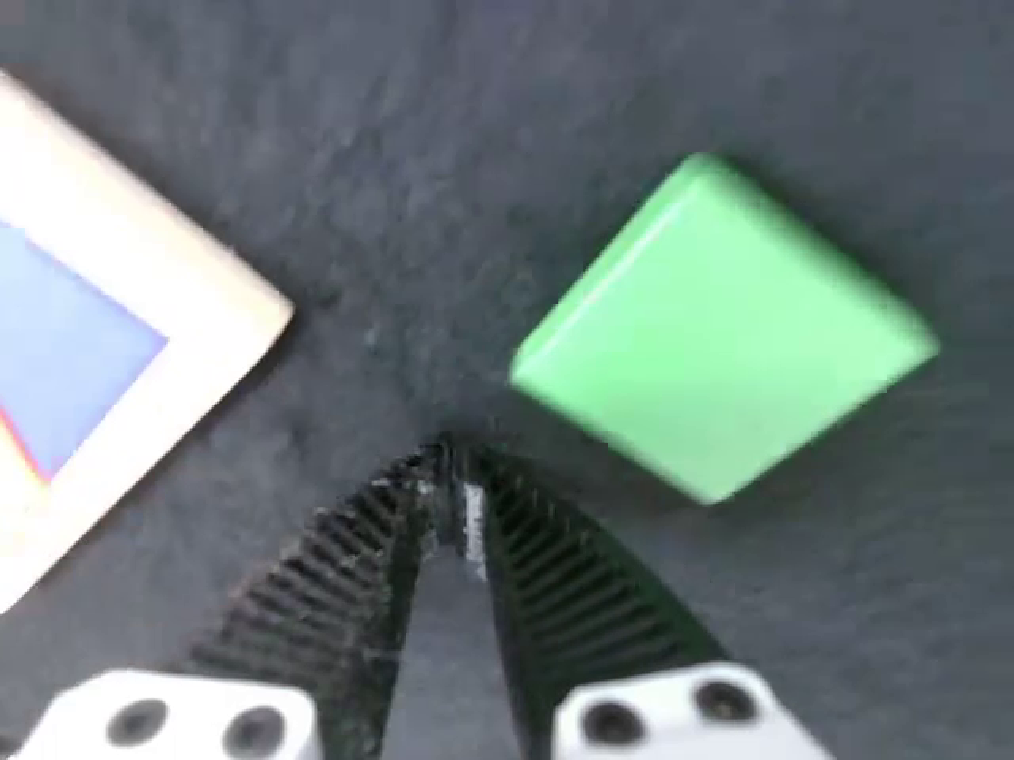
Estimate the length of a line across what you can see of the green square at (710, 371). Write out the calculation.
True span ≈ 3.9 cm
Opposite edges: (640, 463), (815, 236)
Apparent span = √((815 − 640)² + (463 − 236)²) = 287 px
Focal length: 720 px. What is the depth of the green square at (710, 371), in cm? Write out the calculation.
Distance from the camera = focal length × true span / apparent span = 720 × 3.9 / 287 = 9.8 cm
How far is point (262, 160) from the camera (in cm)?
9.7
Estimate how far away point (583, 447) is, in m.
0.121
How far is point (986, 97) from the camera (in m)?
0.081
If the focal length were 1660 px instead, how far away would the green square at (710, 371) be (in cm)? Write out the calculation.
Distance from the camera = focal length × true span / apparent span = 1660 × 3.9 / 287 = 22.6 cm
